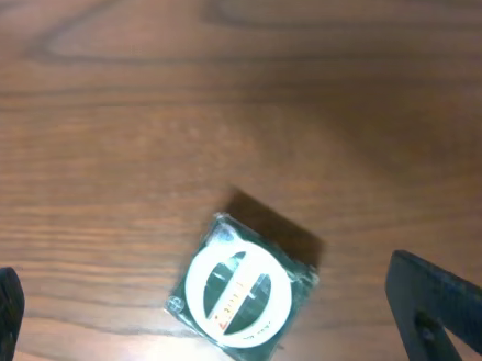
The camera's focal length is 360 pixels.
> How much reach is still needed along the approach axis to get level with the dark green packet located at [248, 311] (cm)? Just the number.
6.6
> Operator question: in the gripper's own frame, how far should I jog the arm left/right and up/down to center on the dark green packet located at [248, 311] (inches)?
right 1.1, down 3.1
